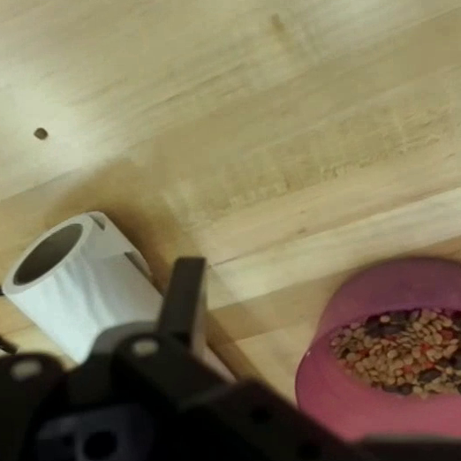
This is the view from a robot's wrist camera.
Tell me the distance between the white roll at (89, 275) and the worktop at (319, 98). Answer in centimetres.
About 12.5 centimetres apart.
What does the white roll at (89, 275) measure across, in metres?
Around 0.055 metres, I'd say.
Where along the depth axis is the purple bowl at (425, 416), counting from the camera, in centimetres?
34.2 centimetres or so.
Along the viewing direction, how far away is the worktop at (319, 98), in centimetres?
It's about 26.9 centimetres away.
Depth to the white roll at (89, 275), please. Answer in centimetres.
I'd estimate 28.3 centimetres.
